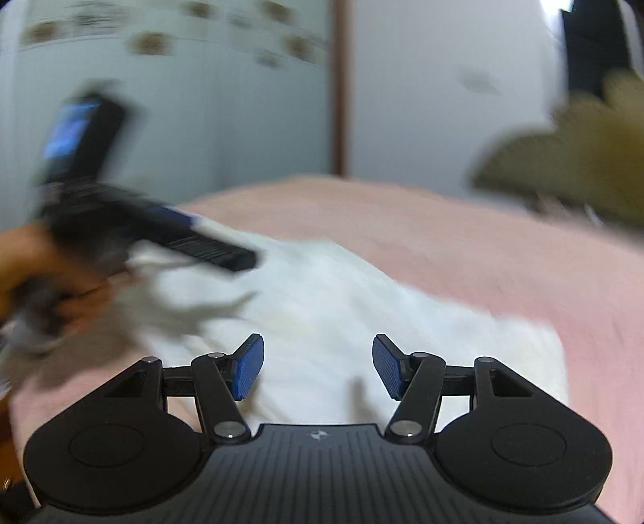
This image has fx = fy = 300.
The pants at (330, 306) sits 10.7 inches from the camera.
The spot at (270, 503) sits 1.5 inches from the camera.
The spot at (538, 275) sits 15.1 inches from the camera.
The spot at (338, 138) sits 67.3 inches from the camera.
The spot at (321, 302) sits 10.8 inches from the camera.
